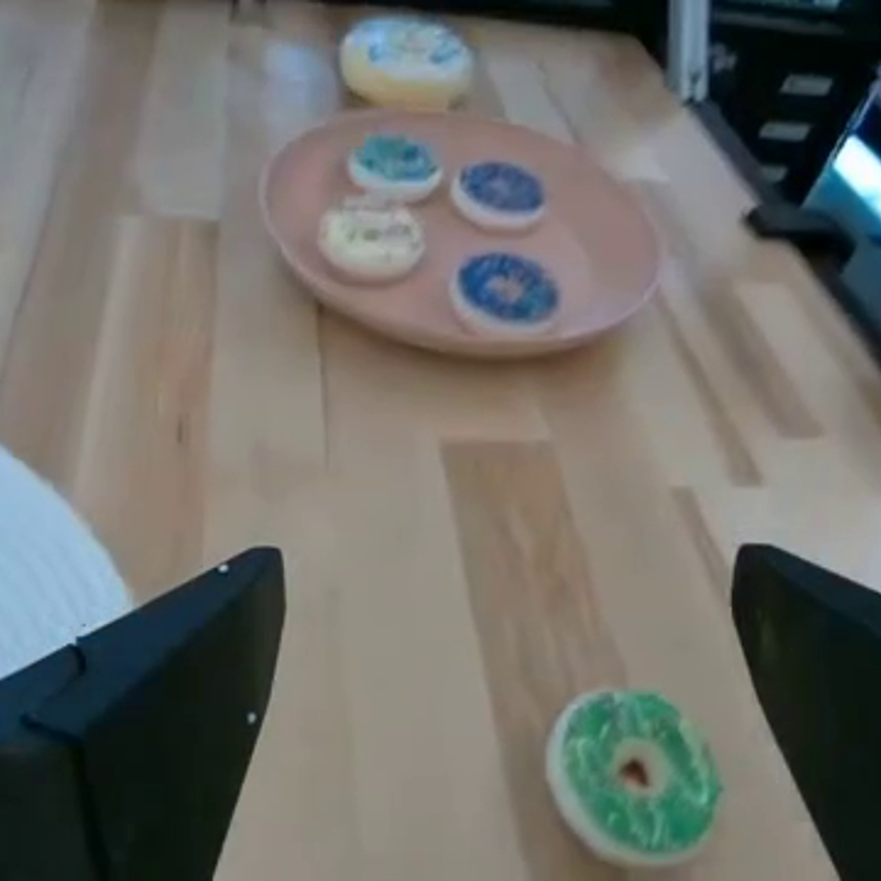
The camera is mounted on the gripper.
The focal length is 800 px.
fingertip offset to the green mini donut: 41mm right, 101mm down and 78mm forward
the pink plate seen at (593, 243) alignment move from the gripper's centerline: 65mm right and 16mm up
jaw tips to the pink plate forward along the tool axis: 320mm
